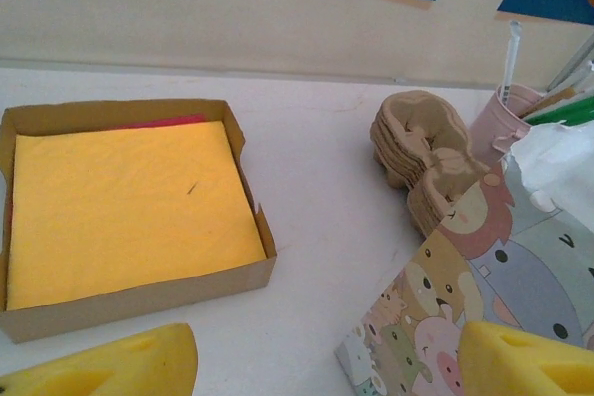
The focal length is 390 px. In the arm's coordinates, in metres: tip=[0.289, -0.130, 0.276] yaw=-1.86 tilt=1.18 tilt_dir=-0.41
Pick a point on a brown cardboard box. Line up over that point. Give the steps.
Brown cardboard box: pixel (36, 322)
Going straight down, the gripper lands: below the image
Gap right in the image ≈ -0.152 m
Gap up in the image ≈ 0.080 m
Image right, in the arm's axes = (cos(yaw), sin(yaw)) = (cos(-1.86), sin(-1.86)) = (-0.285, -0.958)
Image up, in the arm's axes = (-sin(yaw), cos(yaw)) = (0.958, -0.285)
Move = gap right × image right + gap up × image up = -0.152 × (-0.285, -0.958) + 0.080 × (0.958, -0.285) = (0.120, 0.123) m
Goal = tip + move = (0.289, -0.130) + (0.120, 0.123) = (0.409, -0.007) m
Distance to move = √(0.120² + 0.123²) = 0.172 m
Lined up already (within 0.02 m)? 0.172 ≥ 0.02, so no
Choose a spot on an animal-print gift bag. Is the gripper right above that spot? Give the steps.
Animal-print gift bag: pixel (534, 254)
Going straight down, the gripper lands: below the image
Gap right in the image ≈ 0.092 m
Gap up in the image ≈ 0.050 m
Image right, in the arm's axes = (cos(yaw), sin(yaw)) = (cos(-1.86), sin(-1.86)) = (-0.285, -0.958)
Image up, in the arm's axes = (-sin(yaw), cos(yaw)) = (0.958, -0.285)
Move = gap right × image right + gap up × image up = 0.092 × (-0.285, -0.958) + 0.050 × (0.958, -0.285) = (0.022, -0.102) m
Goal = tip + move = (0.289, -0.130) + (0.022, -0.102) = (0.311, -0.232) m
Distance to move = √(0.022² + (-0.102)²) = 0.104 m
Lined up (within 0.02 m)? 0.104 ≥ 0.02, so no
